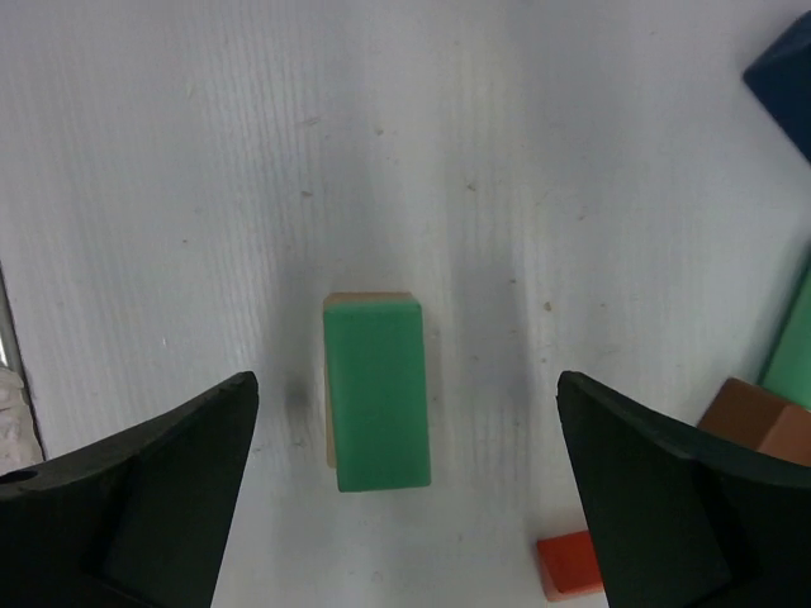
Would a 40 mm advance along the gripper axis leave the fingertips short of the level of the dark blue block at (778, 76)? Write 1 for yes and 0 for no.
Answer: 1
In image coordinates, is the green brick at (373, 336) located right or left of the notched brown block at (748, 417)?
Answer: left
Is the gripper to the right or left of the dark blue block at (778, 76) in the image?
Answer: left
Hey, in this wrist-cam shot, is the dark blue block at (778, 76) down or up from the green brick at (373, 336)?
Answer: up
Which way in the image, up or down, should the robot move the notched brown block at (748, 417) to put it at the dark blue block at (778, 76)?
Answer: up
